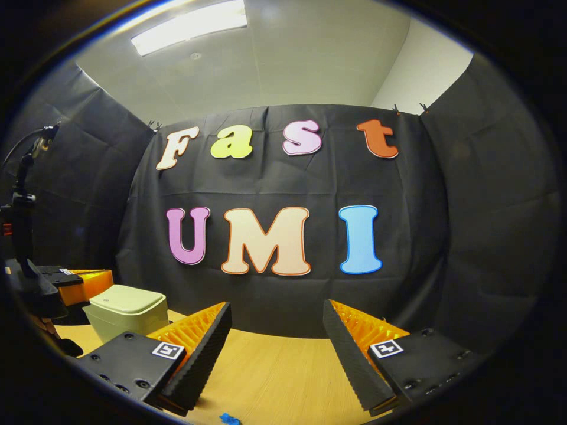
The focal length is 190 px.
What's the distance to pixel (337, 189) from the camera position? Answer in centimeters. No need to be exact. 75
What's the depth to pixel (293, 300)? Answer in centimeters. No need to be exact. 66
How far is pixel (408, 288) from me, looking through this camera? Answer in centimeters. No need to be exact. 59
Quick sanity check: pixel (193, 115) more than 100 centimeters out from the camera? yes
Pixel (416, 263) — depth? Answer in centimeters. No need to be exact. 60
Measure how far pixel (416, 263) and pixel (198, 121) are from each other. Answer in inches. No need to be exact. 58
